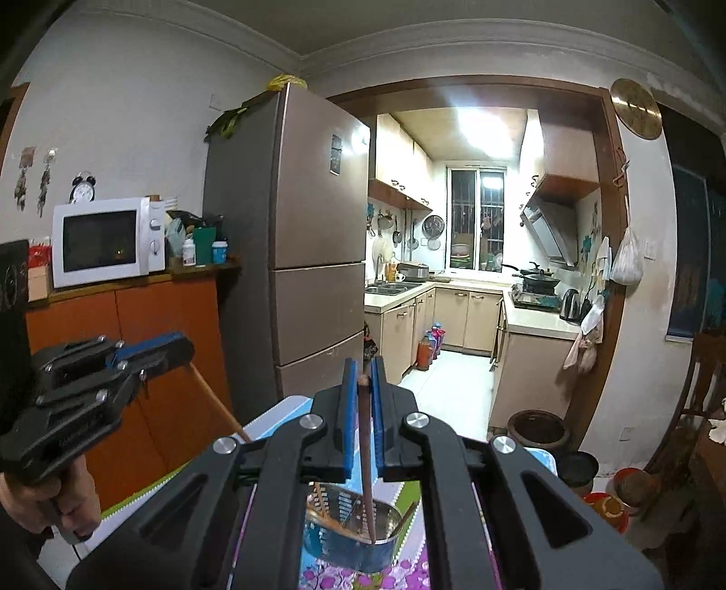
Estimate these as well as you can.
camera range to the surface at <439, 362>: 2.828 m
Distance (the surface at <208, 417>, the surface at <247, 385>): 0.231 m
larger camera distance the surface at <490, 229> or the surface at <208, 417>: the surface at <490, 229>
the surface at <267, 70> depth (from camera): 1.236 m
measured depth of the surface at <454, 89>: 1.098 m
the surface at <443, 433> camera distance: 0.071 m
